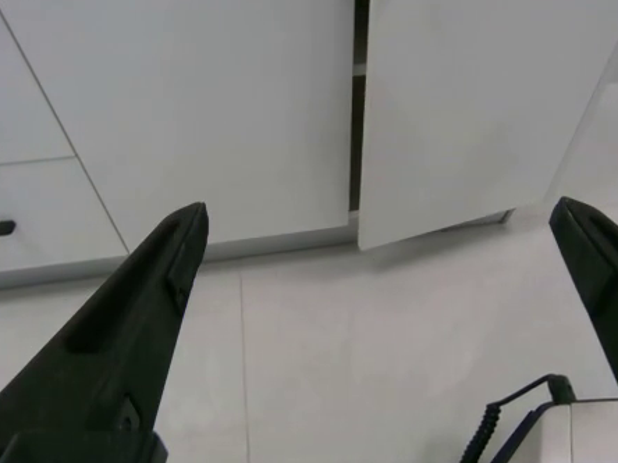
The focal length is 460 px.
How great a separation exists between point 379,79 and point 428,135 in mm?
132

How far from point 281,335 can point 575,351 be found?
520 mm

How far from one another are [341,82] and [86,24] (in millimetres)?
314

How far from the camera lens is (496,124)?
2.367 ft

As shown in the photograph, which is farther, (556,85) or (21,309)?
(21,309)

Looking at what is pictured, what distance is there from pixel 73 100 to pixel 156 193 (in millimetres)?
173

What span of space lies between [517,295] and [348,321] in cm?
32.9

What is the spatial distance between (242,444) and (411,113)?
1.841 feet

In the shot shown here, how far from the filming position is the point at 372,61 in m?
0.627

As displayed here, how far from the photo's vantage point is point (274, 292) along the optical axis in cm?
87.9

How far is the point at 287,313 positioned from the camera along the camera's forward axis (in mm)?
846

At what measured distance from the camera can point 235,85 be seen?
63.0 centimetres

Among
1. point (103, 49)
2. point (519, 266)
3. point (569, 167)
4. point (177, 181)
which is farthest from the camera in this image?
point (569, 167)

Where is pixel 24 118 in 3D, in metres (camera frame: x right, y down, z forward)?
(-0.363, -0.144, 0.630)

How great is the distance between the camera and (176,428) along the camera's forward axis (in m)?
0.718

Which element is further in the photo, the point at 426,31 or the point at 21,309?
the point at 21,309

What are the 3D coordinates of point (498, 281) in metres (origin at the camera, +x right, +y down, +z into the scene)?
(0.374, 0.099, 0.869)

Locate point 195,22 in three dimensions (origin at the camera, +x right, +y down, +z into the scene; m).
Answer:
(-0.133, -0.248, 0.569)

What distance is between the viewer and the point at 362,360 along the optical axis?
2.543 feet

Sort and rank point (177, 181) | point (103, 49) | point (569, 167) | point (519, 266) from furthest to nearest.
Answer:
point (569, 167)
point (519, 266)
point (177, 181)
point (103, 49)

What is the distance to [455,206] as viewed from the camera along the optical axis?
832 mm

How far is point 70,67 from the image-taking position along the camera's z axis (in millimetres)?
591

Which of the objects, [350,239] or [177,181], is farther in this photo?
[350,239]
